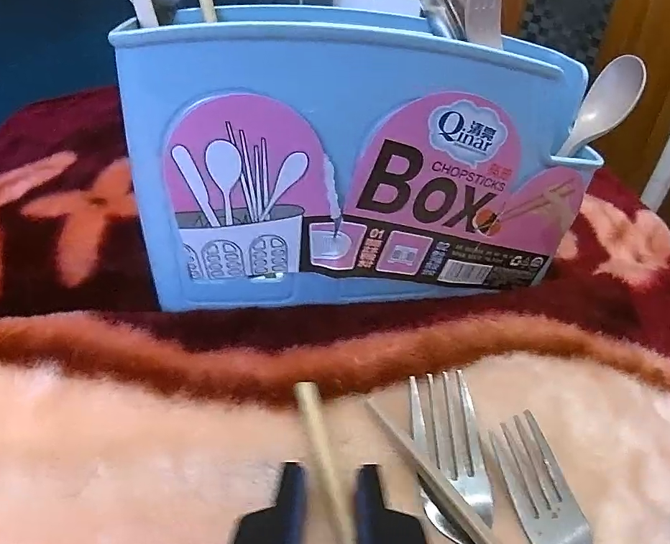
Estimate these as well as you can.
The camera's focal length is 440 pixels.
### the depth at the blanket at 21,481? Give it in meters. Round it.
0.10 m

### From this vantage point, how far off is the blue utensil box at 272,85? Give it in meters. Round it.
0.12 m

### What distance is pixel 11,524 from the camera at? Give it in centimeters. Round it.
9 cm

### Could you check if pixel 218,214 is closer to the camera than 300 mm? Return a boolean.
true

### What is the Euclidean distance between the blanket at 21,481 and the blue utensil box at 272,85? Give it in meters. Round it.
0.14 m

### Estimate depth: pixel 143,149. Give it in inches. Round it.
5 in

